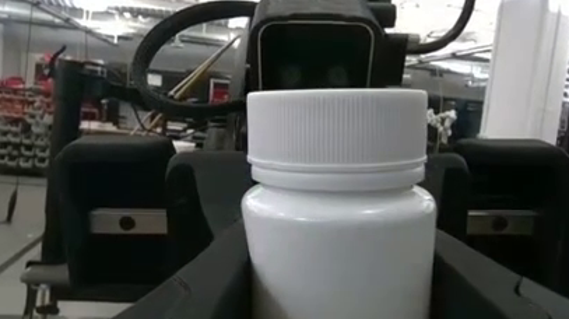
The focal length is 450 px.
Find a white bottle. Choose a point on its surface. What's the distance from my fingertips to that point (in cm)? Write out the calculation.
Where the fingertips would meet: at (333, 240), depth ≈ 11.0 cm
White bottle: at (336, 262), depth ≈ 8.0 cm
Forward = object depth - fingertip depth = 8.0 - 11.0 = -3.0 cm
Right of the fingertips ≈ -0.2 cm
Down from the fingertips ≈ -0.1 cm
Distance = √(forward² + right² + down²) = √((-3.0)² + (-0.2)² + (-0.1)²) = 3.0 cm
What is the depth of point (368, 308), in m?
0.081
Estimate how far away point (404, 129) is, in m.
0.081
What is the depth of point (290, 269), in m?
0.082
